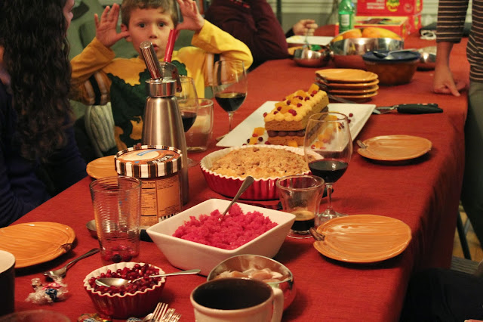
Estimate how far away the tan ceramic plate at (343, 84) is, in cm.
282.6
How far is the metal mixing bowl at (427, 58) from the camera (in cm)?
344.5
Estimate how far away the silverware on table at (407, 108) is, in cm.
264.4
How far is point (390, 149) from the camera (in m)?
2.321
